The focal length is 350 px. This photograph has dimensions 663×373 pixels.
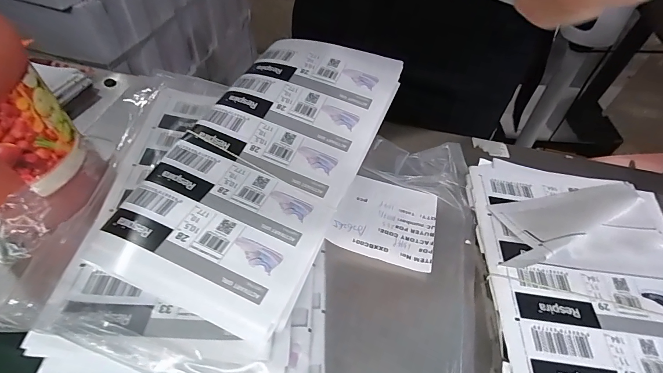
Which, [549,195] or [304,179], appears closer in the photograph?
[304,179]

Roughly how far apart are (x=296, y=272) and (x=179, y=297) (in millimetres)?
73

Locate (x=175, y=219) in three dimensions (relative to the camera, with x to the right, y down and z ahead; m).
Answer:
(-0.102, 0.022, 0.225)

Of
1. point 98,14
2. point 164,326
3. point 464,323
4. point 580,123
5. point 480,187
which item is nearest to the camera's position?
point 164,326

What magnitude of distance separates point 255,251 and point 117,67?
32.79 inches

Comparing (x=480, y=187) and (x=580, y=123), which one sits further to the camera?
(x=580, y=123)

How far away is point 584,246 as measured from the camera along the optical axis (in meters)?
0.27

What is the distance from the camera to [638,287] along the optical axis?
0.830ft

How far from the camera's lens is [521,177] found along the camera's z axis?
31.8 cm

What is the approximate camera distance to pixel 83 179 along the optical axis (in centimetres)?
27.4

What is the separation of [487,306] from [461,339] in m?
0.04

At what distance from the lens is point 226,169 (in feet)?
0.85

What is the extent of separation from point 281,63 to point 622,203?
1.044 ft

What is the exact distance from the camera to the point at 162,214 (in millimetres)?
229

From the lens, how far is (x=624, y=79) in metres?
1.09

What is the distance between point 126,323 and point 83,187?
0.418ft

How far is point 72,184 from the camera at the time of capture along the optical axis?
0.874ft

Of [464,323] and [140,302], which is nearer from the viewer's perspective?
[140,302]

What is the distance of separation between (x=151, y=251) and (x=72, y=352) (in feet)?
0.21

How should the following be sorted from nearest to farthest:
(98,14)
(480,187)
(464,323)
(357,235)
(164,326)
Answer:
(164,326) < (464,323) < (357,235) < (480,187) < (98,14)

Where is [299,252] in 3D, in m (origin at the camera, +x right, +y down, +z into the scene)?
(-0.020, 0.042, 0.220)

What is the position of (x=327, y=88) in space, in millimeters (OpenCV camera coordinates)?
(-4, -83, 292)

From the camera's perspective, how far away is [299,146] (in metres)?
0.27
